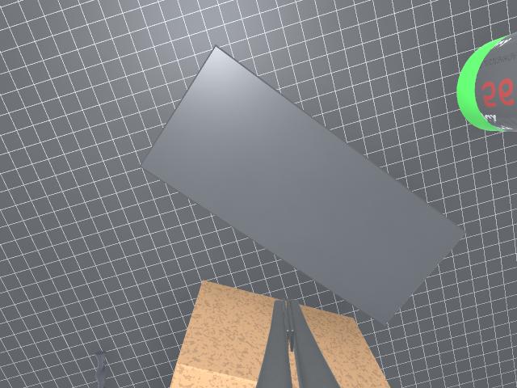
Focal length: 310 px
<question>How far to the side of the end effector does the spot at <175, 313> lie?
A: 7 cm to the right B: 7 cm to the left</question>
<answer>B: 7 cm to the left</answer>
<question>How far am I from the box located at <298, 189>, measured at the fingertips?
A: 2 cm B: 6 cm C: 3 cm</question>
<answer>B: 6 cm</answer>
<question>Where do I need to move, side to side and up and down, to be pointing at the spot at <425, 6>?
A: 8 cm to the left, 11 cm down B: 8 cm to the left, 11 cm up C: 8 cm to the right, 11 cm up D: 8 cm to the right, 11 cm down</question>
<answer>C: 8 cm to the right, 11 cm up</answer>
